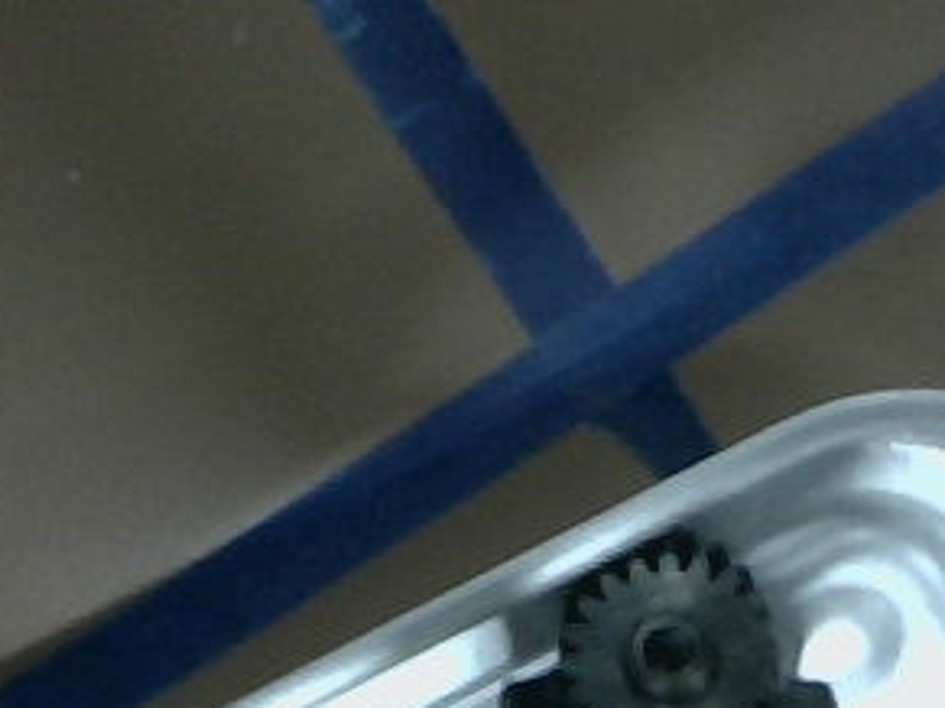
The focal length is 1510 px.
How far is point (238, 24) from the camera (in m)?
0.144
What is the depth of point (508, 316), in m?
0.153
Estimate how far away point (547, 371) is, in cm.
15.4
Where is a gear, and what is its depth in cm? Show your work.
Location: (667, 631)
Opposite edges: (580, 707), (760, 604)
Apparent size = √((760 − 580)² + (707 − 604)²) = 207 px
Physical size ≈ 2.1 cm
Distance from the camera = focal length × physical size / apparent size = 1510 × 2.1 / 207 = 15.3 cm
